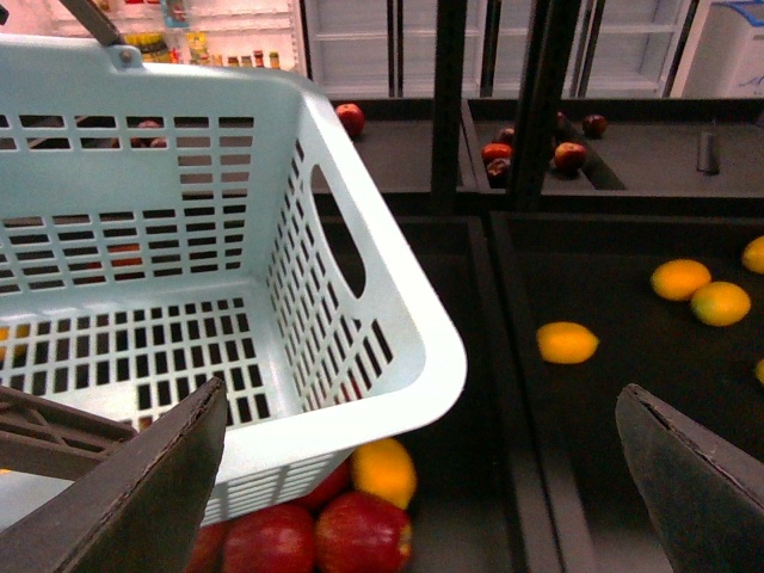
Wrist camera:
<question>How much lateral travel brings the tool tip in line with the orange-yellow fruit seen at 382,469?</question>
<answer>0.3 inches left</answer>
